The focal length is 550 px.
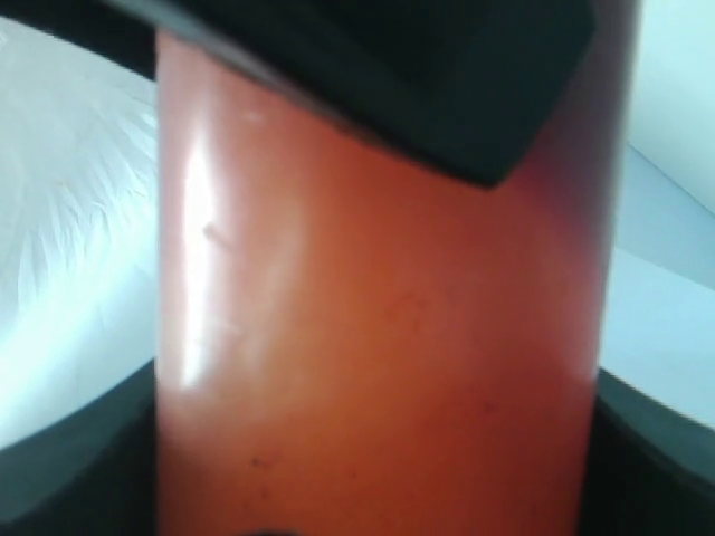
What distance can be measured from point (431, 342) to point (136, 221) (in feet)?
1.03

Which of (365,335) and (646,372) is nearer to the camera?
(365,335)

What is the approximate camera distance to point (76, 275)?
0.33 metres

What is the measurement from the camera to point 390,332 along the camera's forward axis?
6.8 cm

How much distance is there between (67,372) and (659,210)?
44.8cm

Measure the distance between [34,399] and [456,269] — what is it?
1.071ft

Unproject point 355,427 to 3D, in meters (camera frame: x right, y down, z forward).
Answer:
(0.000, 0.023, 0.070)

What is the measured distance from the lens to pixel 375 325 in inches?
2.67

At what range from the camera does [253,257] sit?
2.73 inches

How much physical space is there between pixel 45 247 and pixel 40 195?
0.03m

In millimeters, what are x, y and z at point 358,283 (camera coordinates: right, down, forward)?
(0, 5, 67)

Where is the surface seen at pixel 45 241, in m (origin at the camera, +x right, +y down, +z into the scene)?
(-0.187, -0.001, 0.335)

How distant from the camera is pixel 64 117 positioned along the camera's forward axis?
350mm

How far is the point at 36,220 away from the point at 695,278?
1.565 feet

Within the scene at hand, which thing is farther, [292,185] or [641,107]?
[641,107]

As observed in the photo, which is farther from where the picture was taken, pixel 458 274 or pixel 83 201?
pixel 83 201

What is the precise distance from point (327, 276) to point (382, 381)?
0.59 inches

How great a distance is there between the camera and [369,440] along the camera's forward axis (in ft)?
0.23

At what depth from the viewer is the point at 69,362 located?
322 mm

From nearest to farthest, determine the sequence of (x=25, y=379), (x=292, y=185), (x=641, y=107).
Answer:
1. (x=292, y=185)
2. (x=25, y=379)
3. (x=641, y=107)

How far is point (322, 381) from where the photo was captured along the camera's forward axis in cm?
6.9

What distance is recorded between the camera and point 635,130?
1.456 ft

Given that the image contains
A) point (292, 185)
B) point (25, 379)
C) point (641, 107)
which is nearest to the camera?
point (292, 185)
